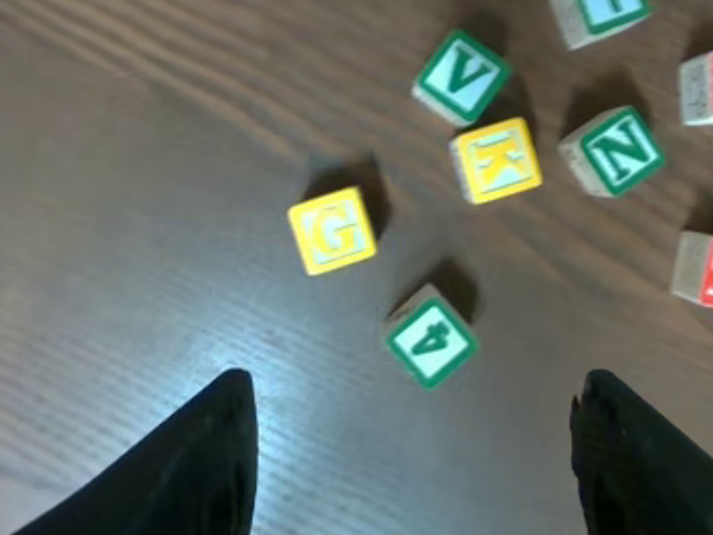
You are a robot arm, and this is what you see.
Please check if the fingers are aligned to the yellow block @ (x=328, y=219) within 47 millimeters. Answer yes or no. no
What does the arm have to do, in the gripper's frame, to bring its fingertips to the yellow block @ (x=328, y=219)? The fingertips will meet the yellow block @ (x=328, y=219) after a gripper-frame move of 34 millimeters to the left, 64 millimeters down and 167 millimeters forward.
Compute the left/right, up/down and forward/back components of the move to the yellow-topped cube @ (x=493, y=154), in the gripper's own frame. In the gripper frame, the offset from the fingertips to the yellow-topped cube @ (x=493, y=154) is 35 millimeters to the right, 41 millimeters down and 182 millimeters forward.
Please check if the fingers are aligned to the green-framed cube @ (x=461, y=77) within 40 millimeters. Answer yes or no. yes
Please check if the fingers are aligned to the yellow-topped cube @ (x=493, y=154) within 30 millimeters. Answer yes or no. no
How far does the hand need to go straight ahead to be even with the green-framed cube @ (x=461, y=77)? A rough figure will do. The forward offset of the green-framed cube @ (x=461, y=77) from the gripper's fingertips along the gripper's pointing direction is 196 millimeters.
